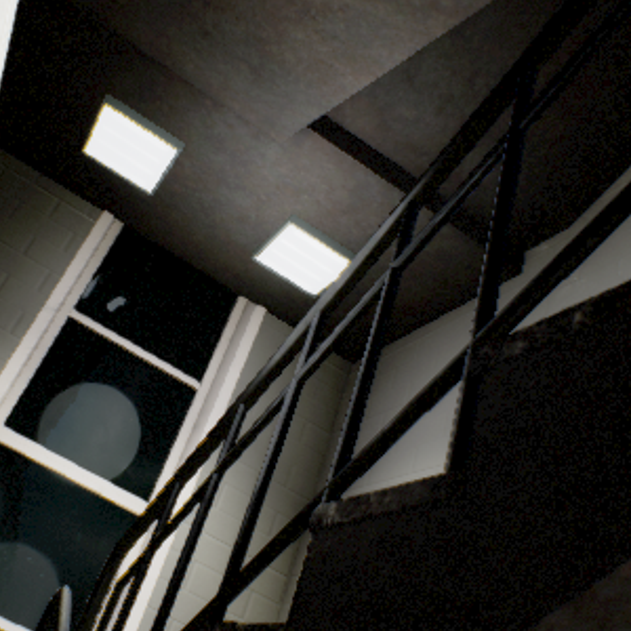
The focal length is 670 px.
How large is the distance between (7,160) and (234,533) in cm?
280

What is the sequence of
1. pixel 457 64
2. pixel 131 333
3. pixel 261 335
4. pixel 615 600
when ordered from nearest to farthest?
pixel 615 600
pixel 457 64
pixel 131 333
pixel 261 335

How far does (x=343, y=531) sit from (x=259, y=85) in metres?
2.30

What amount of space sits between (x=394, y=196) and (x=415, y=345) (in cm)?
115

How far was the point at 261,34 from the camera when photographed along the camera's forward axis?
240 centimetres

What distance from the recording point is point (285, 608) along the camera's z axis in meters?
4.03

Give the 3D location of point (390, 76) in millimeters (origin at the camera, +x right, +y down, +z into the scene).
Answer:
(333, -1158, 3309)

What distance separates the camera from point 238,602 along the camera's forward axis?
3962 mm

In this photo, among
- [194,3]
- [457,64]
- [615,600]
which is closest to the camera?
[615,600]

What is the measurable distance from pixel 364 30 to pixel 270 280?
2.61m

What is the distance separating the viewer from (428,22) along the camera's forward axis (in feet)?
6.12

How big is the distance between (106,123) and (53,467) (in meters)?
2.03

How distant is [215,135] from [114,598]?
8.22 ft

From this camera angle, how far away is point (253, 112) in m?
3.20

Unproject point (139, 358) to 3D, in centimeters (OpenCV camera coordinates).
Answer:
(-120, 28, 438)

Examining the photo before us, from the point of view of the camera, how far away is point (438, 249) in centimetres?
389

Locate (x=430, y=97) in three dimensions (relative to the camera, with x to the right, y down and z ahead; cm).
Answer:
(53, -106, 337)

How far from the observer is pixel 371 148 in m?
3.62

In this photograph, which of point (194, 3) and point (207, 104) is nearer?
point (194, 3)

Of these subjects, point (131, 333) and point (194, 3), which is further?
point (131, 333)

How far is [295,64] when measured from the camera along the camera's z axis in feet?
8.17

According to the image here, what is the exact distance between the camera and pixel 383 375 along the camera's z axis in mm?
4578
